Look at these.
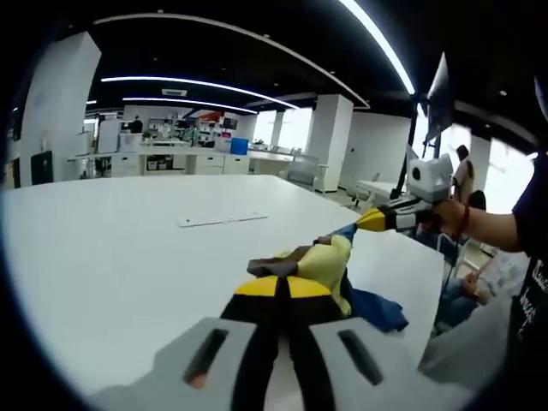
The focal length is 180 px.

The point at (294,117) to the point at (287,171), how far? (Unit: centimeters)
Around 367.0 cm
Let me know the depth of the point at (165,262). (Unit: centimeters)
Around 29.1 cm
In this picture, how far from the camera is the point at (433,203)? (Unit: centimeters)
Around 21.3 cm
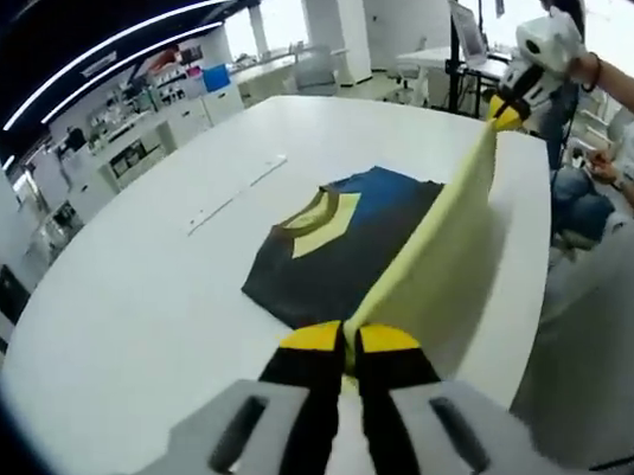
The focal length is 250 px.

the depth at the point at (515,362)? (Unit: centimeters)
Around 18.6 cm
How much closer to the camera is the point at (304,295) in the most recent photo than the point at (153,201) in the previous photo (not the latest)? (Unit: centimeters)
22.3 cm
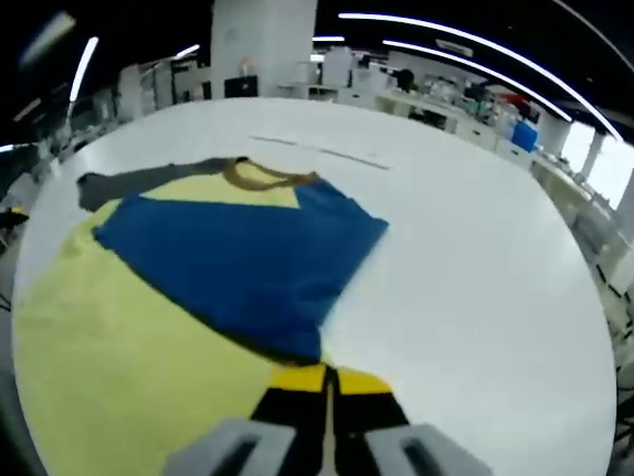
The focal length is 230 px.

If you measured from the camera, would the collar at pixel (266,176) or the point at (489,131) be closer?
The collar at pixel (266,176)
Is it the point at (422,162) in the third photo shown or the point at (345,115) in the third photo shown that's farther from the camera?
The point at (345,115) in the third photo shown
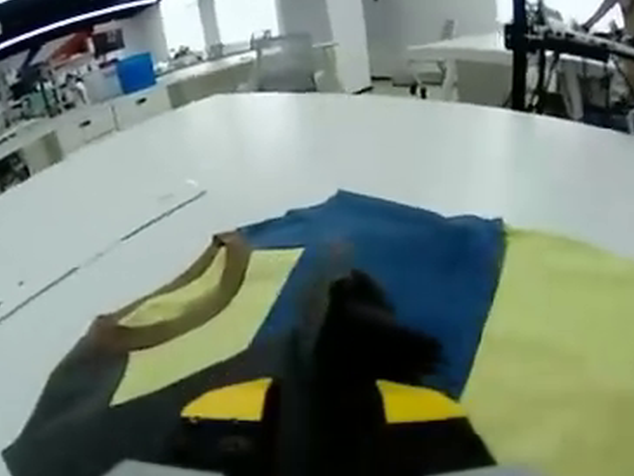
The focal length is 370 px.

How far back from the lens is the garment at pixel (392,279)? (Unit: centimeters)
Around 22.6 cm
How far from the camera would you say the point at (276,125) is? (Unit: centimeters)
Around 59.1 cm
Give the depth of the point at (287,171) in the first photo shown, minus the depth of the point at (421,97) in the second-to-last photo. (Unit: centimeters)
-85.1 cm
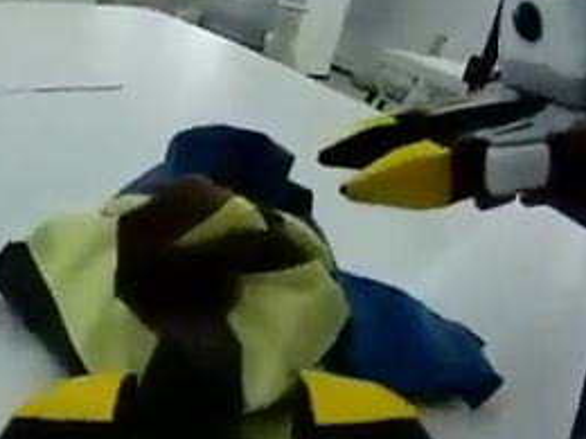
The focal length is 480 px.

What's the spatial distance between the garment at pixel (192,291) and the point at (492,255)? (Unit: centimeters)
Around 36.0 cm
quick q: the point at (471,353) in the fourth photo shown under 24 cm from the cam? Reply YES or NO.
YES
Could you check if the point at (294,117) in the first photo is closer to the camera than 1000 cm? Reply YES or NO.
YES
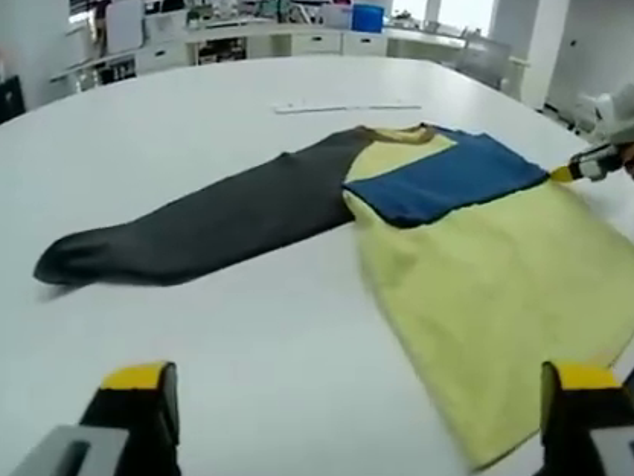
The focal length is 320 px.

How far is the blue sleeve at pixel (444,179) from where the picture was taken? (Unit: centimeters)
Around 35.9 cm
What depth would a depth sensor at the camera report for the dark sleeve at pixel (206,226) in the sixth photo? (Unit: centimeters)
Around 28.8 cm
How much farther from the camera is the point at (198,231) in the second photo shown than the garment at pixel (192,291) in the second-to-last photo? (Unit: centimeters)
28.6 cm
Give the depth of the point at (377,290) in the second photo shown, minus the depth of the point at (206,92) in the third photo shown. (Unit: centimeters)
-250.9 cm
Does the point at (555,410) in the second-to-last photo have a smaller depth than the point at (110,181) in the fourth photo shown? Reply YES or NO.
YES
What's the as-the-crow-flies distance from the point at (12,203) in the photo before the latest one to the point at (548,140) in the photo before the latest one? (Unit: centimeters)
Around 31.8 cm
